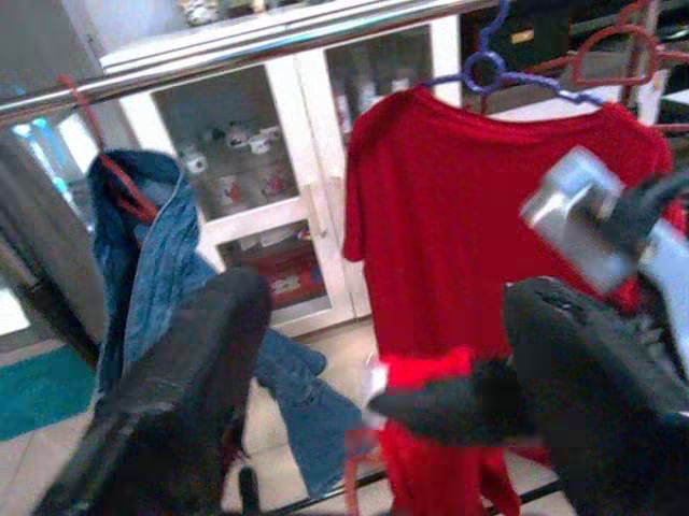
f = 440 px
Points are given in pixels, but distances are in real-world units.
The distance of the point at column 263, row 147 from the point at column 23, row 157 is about 613mm.
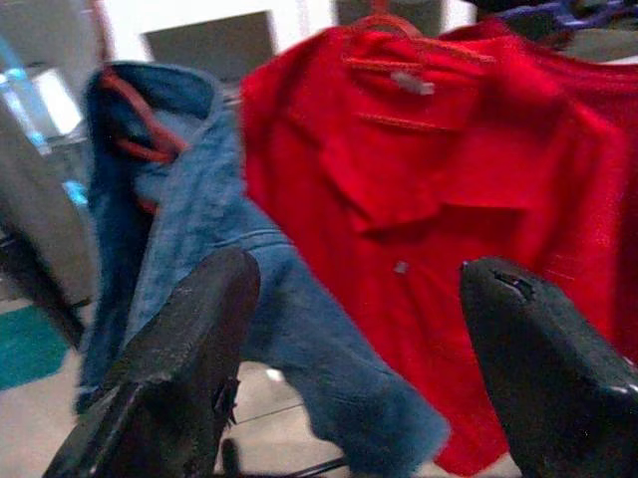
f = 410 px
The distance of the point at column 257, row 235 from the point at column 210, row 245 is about 29mm.
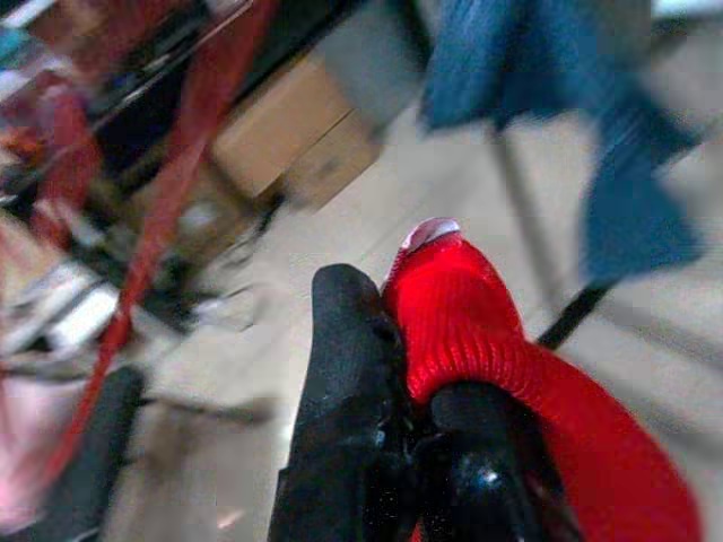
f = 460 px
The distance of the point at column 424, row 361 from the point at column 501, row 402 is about 11mm.
